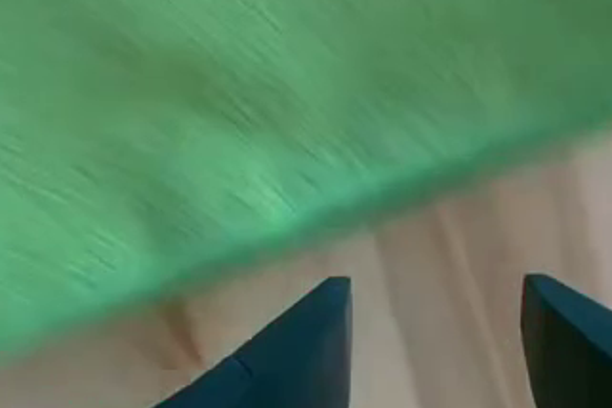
Report fingertip-to-green towel at 134,60 range.
My estimate: 8.0 cm.
